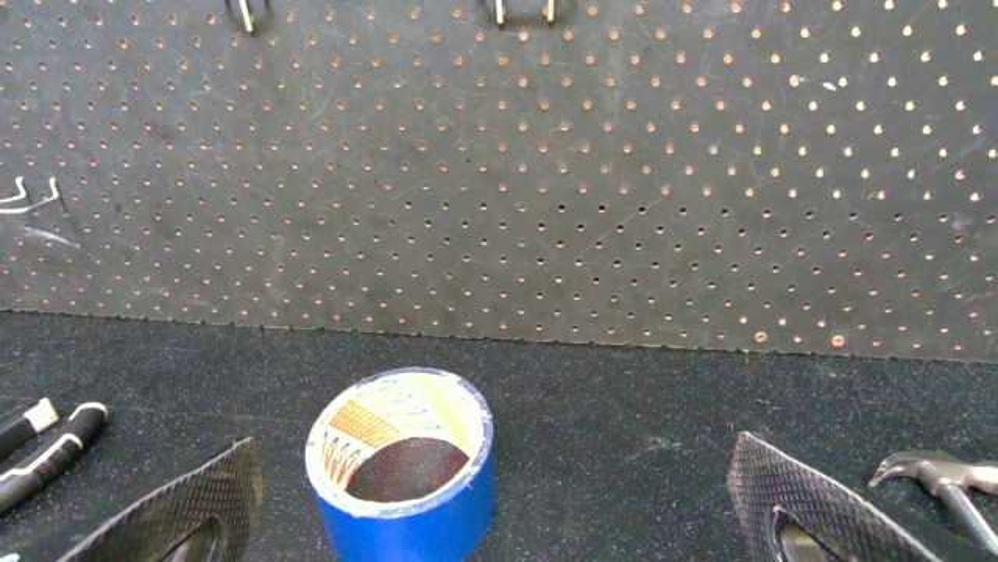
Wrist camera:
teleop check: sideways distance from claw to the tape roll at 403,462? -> Left 5.5 cm
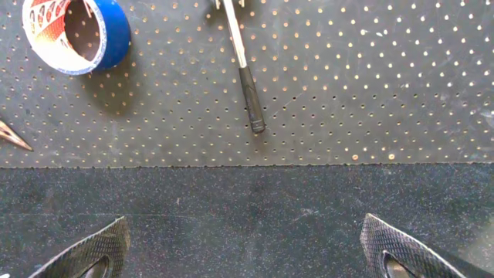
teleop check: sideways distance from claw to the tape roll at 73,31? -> Left 21.9 cm
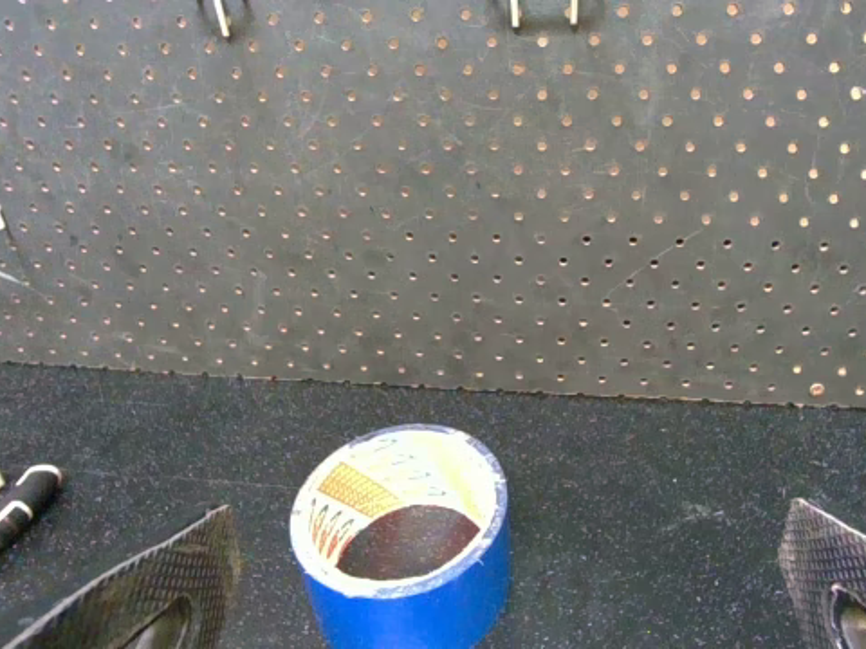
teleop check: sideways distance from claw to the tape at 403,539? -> Left 5.5 cm
